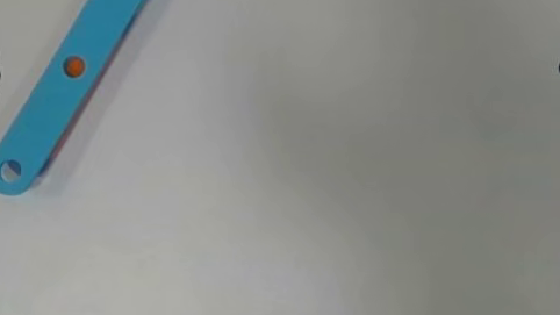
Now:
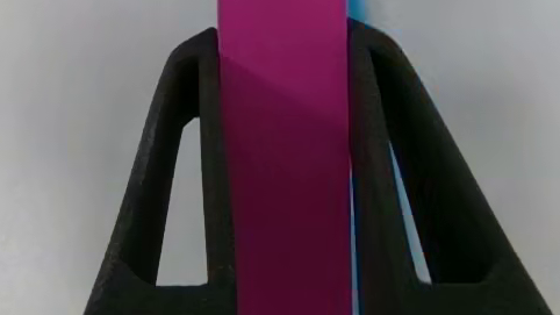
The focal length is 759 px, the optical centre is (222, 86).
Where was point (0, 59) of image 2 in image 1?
out of view
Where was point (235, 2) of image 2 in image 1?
out of view
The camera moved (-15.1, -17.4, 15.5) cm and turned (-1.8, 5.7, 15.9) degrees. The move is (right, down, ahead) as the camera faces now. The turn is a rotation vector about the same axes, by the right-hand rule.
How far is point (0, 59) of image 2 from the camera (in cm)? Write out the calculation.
In image 1: out of view, so can't triangulate
Estimated depth ≈ 18.7 cm
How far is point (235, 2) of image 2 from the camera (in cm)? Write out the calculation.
In image 1: out of view, so can't triangulate
Estimated depth ≈ 12.3 cm
